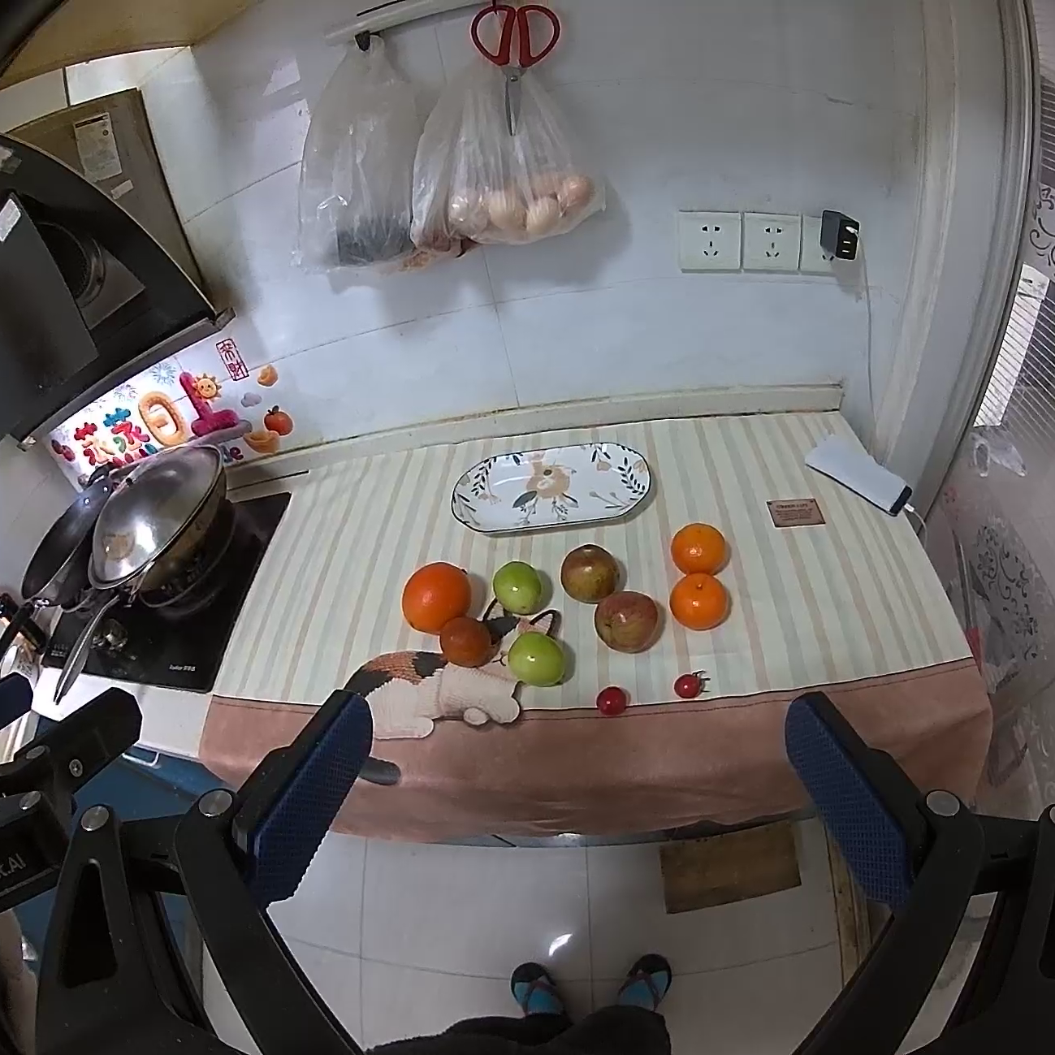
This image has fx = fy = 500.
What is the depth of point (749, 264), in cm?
59.8
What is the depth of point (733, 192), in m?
0.517
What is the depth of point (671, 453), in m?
0.745
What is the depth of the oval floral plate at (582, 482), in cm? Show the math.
Physical span: about 28.1 cm
Edges: (452, 499), (650, 475)
Span in pixels = sqrt((650 - 452)^2 + (499 - 475)^2) = 199 px
Depth = focal length * physical span / span in pixels = 500 * 28.1 / 199 = 70.6 cm
